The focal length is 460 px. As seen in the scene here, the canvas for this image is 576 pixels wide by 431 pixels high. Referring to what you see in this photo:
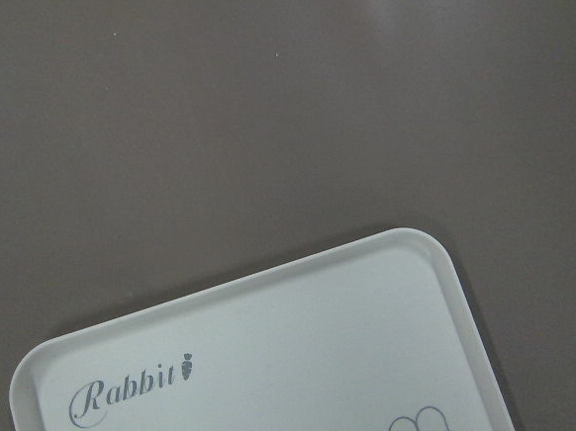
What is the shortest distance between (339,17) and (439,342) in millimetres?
254

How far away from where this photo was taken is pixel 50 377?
1.004ft

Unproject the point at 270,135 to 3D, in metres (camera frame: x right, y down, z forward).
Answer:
(-0.013, -0.059, 0.341)

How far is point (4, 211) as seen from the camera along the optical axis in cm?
32.3

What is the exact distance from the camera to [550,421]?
0.319 meters

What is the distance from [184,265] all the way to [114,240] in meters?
0.053

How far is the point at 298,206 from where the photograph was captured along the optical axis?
333 millimetres

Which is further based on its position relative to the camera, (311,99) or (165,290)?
(311,99)

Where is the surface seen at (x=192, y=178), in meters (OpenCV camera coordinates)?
(-0.069, -0.027, 0.333)

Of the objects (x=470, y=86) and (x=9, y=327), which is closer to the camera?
(x=9, y=327)

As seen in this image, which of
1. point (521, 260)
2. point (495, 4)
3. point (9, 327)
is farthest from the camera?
point (495, 4)

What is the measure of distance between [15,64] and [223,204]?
18.9cm

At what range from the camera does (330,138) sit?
13.48 inches

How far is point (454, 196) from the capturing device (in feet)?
1.117

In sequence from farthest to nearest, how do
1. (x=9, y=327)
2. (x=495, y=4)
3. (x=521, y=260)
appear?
1. (x=495, y=4)
2. (x=521, y=260)
3. (x=9, y=327)

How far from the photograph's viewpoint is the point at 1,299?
1.028 ft

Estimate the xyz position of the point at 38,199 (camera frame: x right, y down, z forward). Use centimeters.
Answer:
(-17.8, -1.2, 32.5)

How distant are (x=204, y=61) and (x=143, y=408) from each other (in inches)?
9.88

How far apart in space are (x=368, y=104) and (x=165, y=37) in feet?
0.533

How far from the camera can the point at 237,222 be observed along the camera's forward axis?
0.329m

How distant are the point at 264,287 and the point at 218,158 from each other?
99 millimetres

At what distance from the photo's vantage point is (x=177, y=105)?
0.340m

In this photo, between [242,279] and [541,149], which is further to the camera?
[541,149]
